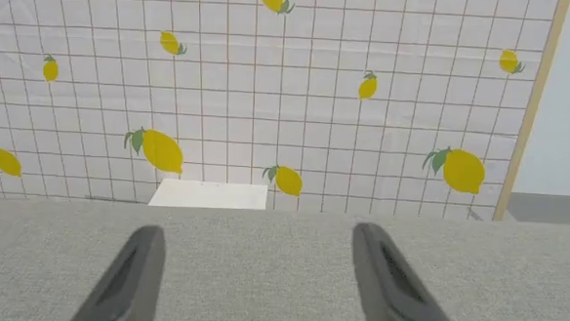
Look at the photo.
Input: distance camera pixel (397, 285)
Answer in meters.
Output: 0.088 meters
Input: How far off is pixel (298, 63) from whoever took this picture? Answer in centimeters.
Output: 88.3 centimeters
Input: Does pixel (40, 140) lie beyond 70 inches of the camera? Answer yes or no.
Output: no
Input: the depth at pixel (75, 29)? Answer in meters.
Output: 0.857 meters
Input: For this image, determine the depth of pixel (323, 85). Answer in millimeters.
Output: 897 millimeters
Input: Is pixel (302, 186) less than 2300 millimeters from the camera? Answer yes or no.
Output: yes
